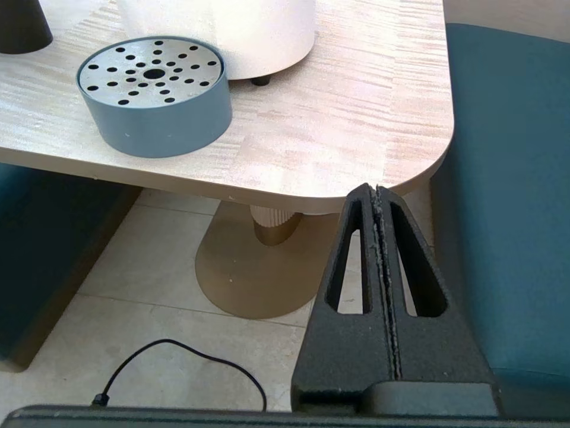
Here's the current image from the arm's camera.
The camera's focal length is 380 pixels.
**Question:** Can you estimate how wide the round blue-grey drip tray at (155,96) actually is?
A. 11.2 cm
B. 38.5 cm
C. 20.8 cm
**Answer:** A. 11.2 cm

